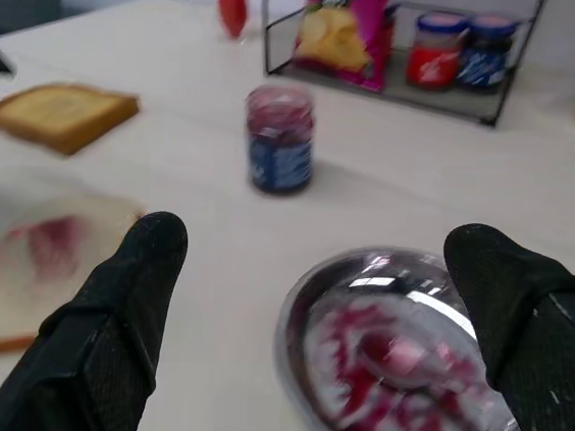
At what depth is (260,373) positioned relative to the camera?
224 mm

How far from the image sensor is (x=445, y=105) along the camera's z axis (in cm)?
48.9

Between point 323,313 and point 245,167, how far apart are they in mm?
182

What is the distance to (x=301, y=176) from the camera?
0.342 m

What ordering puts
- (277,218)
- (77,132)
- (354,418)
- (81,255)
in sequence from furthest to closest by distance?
(77,132)
(277,218)
(81,255)
(354,418)

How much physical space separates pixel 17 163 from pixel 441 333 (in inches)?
15.90

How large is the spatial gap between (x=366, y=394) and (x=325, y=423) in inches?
1.06

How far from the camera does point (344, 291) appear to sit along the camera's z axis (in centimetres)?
26.1

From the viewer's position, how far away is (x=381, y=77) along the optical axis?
0.507 meters

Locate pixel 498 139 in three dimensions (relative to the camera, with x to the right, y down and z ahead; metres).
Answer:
(0.225, -0.082, 0.434)

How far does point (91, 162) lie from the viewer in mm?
387

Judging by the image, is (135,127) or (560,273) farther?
(135,127)

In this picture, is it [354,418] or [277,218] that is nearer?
[354,418]

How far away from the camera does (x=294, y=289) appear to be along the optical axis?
0.811ft

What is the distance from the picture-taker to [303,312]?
24.2cm

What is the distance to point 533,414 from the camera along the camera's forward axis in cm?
7.1

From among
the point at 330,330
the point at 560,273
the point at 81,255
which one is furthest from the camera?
the point at 81,255

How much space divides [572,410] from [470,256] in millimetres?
38

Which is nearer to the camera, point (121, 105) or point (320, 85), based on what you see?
point (121, 105)

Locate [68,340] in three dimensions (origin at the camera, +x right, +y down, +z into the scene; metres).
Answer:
(-0.033, 0.019, 0.059)

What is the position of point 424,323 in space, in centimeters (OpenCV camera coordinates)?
(8.3, 6.6, 24.6)

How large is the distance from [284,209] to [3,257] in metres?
0.212

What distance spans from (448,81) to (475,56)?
40 mm
